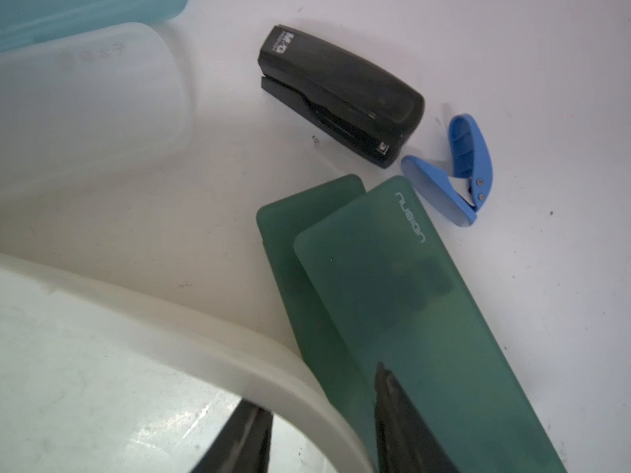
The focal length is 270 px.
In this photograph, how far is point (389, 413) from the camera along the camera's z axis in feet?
0.253

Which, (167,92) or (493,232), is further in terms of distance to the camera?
(493,232)

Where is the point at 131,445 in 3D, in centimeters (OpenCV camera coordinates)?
(-11.1, 11.8, 16.1)

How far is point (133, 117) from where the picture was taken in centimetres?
16.8

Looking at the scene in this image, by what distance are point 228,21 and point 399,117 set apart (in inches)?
5.47

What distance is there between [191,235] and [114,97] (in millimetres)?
93

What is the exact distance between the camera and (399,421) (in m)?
0.072

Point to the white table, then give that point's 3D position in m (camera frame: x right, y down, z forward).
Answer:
(573,286), at (0.196, 0.035, 0.200)

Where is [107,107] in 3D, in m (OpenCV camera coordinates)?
(-0.131, -0.076, 0.167)

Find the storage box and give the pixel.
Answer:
[167,327]

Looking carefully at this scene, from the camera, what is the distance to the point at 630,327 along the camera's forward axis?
203 millimetres

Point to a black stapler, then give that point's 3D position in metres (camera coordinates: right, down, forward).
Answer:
[343, 95], at (0.017, -0.079, 0.159)

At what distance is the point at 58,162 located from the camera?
0.536 feet

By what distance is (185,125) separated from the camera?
17.2 cm

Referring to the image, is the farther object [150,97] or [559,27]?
[559,27]

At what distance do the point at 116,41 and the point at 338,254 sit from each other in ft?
0.618

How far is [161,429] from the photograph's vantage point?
6.43 inches

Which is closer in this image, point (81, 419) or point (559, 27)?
point (81, 419)

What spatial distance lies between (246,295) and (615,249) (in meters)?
0.283

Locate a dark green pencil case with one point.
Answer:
(408, 295)

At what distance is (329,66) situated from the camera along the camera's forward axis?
157mm
